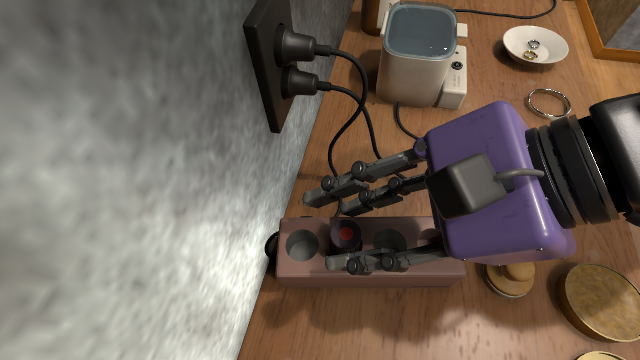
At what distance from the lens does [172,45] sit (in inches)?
6.45

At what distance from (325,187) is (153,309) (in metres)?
0.16

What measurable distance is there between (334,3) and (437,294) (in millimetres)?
494

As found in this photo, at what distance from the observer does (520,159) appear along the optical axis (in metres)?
0.17

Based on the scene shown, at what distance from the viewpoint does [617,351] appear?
0.32m

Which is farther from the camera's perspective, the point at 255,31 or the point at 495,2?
the point at 495,2

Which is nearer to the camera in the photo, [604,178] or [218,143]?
[604,178]

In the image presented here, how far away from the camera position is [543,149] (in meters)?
0.17

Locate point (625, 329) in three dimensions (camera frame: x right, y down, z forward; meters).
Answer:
(0.314, 0.153, 0.316)

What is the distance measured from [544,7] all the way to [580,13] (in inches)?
73.98

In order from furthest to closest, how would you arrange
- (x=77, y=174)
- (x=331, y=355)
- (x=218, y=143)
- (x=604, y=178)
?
(x=331, y=355)
(x=218, y=143)
(x=604, y=178)
(x=77, y=174)

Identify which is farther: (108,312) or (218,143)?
(218,143)

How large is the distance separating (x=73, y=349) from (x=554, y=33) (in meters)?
0.77

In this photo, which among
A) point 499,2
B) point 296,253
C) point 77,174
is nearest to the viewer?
point 77,174

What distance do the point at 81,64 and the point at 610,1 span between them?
2.50 metres

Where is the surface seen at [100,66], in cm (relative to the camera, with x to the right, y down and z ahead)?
(-8.9, -4.6, 12.5)

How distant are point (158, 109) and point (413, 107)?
1.425ft

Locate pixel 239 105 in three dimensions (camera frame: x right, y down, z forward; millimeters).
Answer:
(-66, -61, 253)

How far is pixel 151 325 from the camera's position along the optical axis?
0.19 m

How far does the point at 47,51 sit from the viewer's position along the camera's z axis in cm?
10.5

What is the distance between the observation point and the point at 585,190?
0.508ft

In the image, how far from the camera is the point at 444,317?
34.5cm

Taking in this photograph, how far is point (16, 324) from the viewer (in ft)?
0.36
